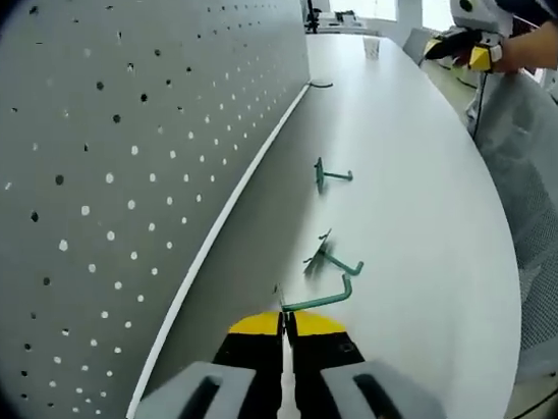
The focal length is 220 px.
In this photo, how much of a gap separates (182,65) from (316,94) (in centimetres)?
35.3

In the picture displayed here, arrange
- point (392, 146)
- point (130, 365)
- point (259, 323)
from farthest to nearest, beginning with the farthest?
point (392, 146)
point (130, 365)
point (259, 323)

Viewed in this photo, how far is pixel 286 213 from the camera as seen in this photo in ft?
0.737

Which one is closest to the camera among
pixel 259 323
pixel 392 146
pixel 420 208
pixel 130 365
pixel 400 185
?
pixel 259 323

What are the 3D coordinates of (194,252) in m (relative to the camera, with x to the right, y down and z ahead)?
(-0.081, 0.041, 0.194)

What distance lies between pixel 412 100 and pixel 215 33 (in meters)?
0.418

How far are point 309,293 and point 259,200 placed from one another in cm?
11.9

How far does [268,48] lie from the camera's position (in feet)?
0.804

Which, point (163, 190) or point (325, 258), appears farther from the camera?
point (325, 258)

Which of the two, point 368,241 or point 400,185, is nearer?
point 368,241

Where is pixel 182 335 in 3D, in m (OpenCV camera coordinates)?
(-0.088, 0.114, 0.157)

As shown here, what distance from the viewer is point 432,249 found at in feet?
0.545

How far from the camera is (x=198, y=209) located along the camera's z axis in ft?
0.629

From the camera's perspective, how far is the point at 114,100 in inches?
3.52

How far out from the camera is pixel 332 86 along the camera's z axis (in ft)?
1.440

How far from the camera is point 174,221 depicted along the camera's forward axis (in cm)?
16.5

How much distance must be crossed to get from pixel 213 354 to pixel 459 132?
19.16 inches

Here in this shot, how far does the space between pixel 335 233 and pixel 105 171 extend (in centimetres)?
19.4

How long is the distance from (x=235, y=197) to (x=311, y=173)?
0.308ft

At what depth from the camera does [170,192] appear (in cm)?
15.5

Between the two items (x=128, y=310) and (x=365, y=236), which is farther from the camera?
(x=365, y=236)

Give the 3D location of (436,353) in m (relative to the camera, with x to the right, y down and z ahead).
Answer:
(0.125, 0.115, 0.108)

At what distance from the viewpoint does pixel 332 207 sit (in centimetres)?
21.9
